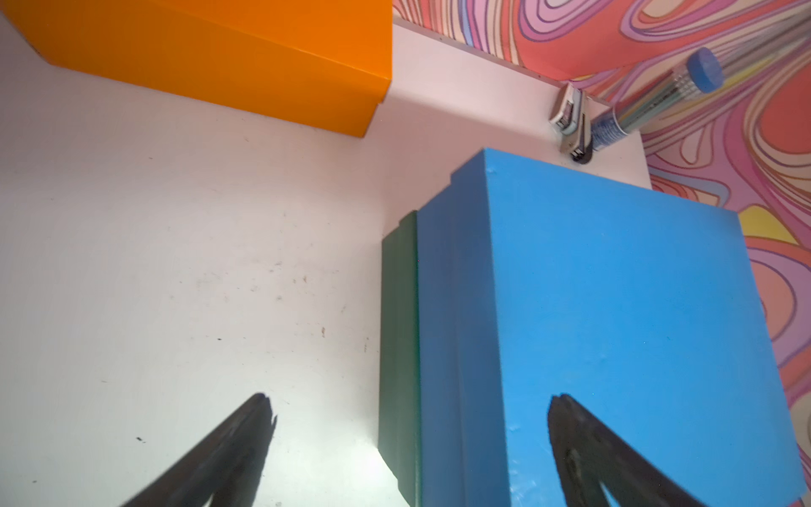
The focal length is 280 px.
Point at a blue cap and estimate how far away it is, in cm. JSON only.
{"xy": [705, 69], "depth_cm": 43.8}
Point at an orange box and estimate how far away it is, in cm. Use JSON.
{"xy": [294, 60], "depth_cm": 28.6}
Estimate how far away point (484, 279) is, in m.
0.175
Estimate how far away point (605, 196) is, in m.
0.218
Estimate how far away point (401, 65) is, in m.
0.468
